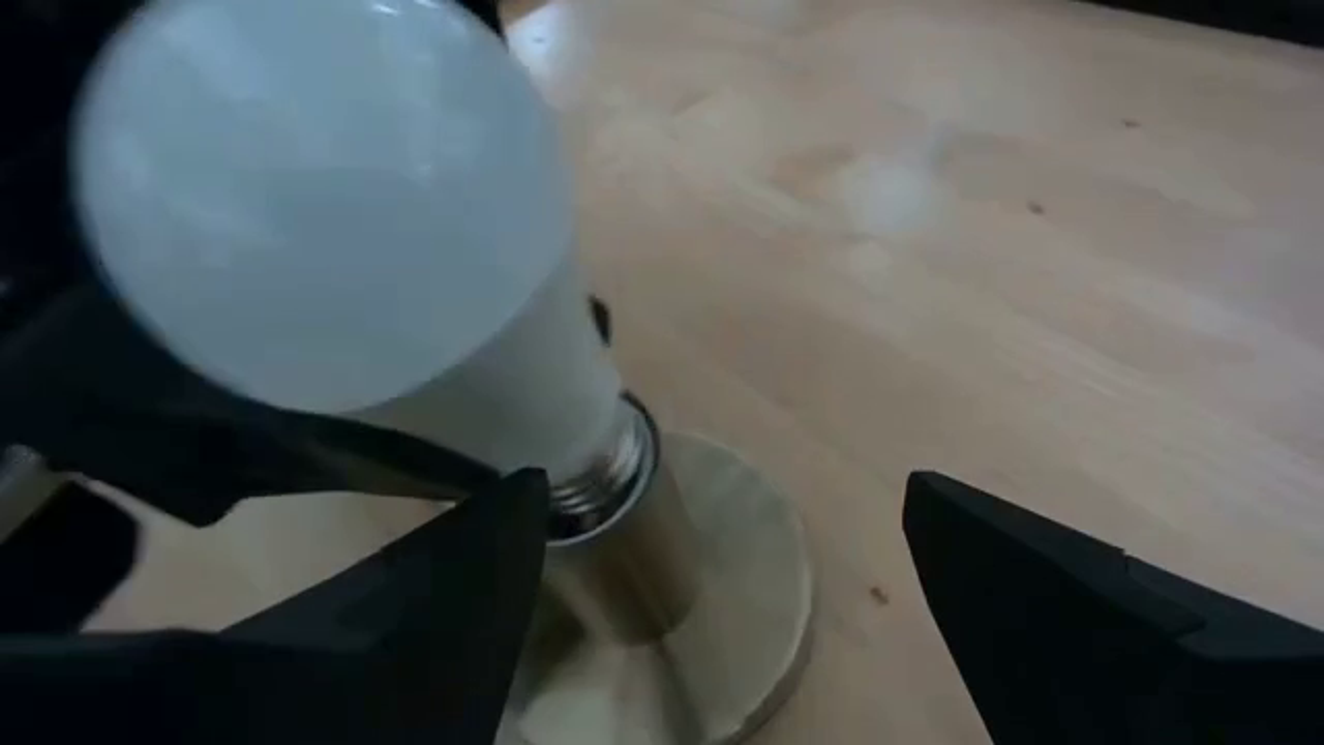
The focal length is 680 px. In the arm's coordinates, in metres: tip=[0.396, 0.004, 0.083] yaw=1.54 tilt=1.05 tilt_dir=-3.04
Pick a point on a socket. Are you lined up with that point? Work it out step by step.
Socket: at (663, 570)
Going straight down, the gripper lands at: (781, 640)
Offset right in the image ≈ -0.023 m
Offset up in the image ≈ 0.008 m
Image right, in the arm's axes = (cos(yaw), sin(yaw)) = (cos(1.54), sin(1.54)) = (0.031, 1.000)
Image up, in the arm's axes = (-sin(yaw), cos(yaw)) = (-1.000, 0.031)
Move = offset right × image right + offset up × image up = -0.023 × (0.031, 1.000) + 0.008 × (-1.000, 0.031) = (-0.009, -0.023) m
Goal = tip + move = (0.396, 0.004) + (-0.009, -0.023) = (0.387, -0.019) m
Length of the move = √((-0.009)² + (-0.023)²) = 0.025 m
Lined up (within 0.02 m)? 0.025 ≥ 0.02, so no
